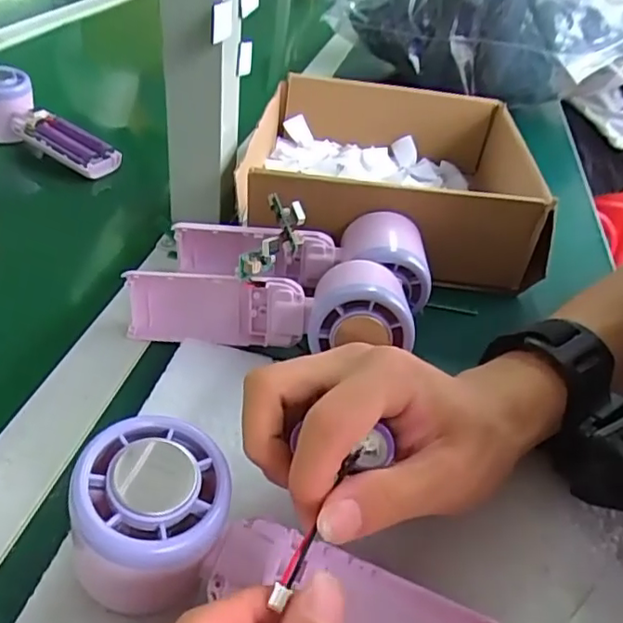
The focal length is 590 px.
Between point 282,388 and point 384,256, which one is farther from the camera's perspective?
point 384,256

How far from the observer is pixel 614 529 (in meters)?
0.282

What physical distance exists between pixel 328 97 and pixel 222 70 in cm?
19.3

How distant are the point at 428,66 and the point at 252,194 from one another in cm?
44.1

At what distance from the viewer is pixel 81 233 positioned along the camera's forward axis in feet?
4.222

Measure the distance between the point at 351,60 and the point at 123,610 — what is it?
2.680ft

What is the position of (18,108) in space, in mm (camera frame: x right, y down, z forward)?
(-269, -187, 521)

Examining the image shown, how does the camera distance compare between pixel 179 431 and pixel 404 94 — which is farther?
pixel 404 94

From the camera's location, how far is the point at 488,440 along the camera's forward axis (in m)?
0.231

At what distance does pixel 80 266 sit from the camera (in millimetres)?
1323

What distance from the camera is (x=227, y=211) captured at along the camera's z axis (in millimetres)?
476

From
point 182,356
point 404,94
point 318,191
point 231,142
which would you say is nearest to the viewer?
point 182,356

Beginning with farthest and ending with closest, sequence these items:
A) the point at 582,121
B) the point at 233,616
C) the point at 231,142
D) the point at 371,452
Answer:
the point at 582,121 → the point at 231,142 → the point at 371,452 → the point at 233,616

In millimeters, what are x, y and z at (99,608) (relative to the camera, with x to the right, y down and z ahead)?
(-81, 113, 219)

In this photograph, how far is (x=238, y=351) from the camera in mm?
341

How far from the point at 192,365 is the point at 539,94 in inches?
22.21

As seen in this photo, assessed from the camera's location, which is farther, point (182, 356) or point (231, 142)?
point (231, 142)

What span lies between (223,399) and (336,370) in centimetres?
10.0

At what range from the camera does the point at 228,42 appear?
0.364 meters

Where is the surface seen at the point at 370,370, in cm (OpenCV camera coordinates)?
(2.2, 2.2, 22.0)

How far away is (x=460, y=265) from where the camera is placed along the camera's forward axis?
0.415m

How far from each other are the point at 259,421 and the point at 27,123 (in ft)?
1.420

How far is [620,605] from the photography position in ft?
0.826
